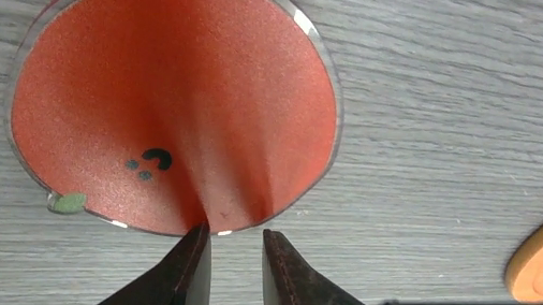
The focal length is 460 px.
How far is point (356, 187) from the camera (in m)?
0.152
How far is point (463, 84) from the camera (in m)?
0.130
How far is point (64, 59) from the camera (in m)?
0.099
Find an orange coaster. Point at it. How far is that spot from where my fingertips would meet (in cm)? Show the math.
Where the fingertips would meet: at (232, 234), depth ≈ 14.9 cm
Orange coaster: at (174, 111), depth ≈ 11.5 cm
Ahead = object depth - fingertip depth = 11.5 - 14.9 = -3.4 cm
Right of the fingertips ≈ -1.4 cm
Down from the fingertips ≈ -3.5 cm
Distance = sqrt(ahead^2 + right^2 + down^2) = sqrt((-3.4)^2 + (-1.4)^2 + (-3.5)^2) = 5.1 cm
